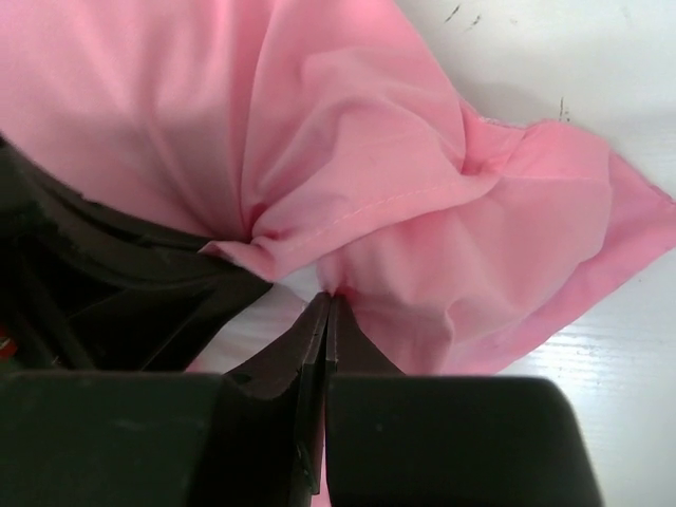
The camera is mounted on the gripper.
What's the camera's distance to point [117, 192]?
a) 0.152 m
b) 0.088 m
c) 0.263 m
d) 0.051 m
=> a)
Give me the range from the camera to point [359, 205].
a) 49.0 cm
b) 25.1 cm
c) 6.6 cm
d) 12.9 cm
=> d)
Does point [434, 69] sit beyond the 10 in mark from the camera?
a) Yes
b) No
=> b)
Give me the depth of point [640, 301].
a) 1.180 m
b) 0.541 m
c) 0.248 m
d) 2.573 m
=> c)
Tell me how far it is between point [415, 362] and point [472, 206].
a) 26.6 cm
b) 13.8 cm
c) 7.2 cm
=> c)
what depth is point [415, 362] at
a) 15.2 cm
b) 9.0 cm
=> a)
